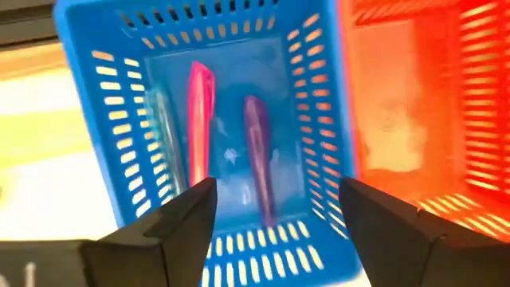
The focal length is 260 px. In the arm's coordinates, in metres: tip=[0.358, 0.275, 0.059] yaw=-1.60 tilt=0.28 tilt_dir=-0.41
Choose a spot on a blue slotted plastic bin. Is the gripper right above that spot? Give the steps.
Blue slotted plastic bin: at (264, 42)
Going straight down, the gripper lands at: (263, 166)
Error right in the picture ≈ 0.001 m
Error up in the picture ≈ 0.079 m
Picture right, in the arm's axes = (cos(yaw), sin(yaw)) = (cos(-1.60), sin(-1.60)) = (-0.029, -1.000)
Picture up, in the arm's axes = (-sin(yaw), cos(yaw)) = (1.000, -0.029)
Move = error right · picture right + error up · picture up = 0.001 · (-0.029, -1.000) + 0.079 · (1.000, -0.029) = (0.079, -0.003) m
New position = tip + move = (0.358, 0.275) + (0.079, -0.003) = (0.437, 0.272) m
Length of the move = √(0.079² + (-0.003)²) = 0.079 m
Lined up (within 0.02 m)? 0.079 ≥ 0.02, so no
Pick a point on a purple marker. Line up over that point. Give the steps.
Purple marker: at (257, 127)
Going straight down, the gripper lands at: (263, 166)
Error right in the picture ≈ -0.004 m
Error up in the picture ≈ 0.026 m
Picture right, in the arm's axes = (cos(yaw), sin(yaw)) = (cos(-1.60), sin(-1.60)) = (-0.029, -1.000)
Picture up, in the arm's axes = (-sin(yaw), cos(yaw)) = (1.000, -0.029)
Move = error right · picture right + error up · picture up = -0.004 · (-0.029, -1.000) + 0.026 · (1.000, -0.029) = (0.026, 0.003) m
New position = tip + move = (0.358, 0.275) + (0.026, 0.003) = (0.384, 0.278) m
Length of the move = √(0.026² + 0.003²) = 0.026 m
Lined up before the move (within 0.02 m)? 0.026 ≥ 0.02, so no
